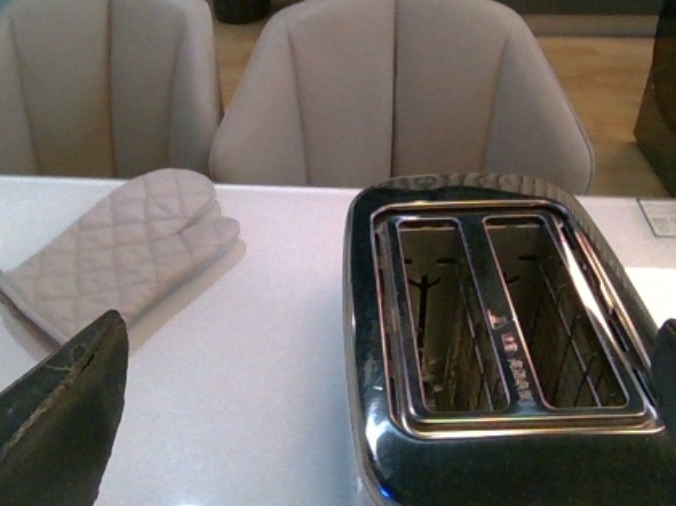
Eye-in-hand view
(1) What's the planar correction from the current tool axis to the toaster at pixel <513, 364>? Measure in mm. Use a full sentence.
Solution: The sideways and vertical offset from the gripper's axis to the toaster at pixel <513, 364> is 74 millimeters to the right and 149 millimeters down.
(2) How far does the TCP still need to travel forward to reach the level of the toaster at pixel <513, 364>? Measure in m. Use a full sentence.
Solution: The gripper's remaining advance to be level with the toaster at pixel <513, 364> is 0.143 meters.
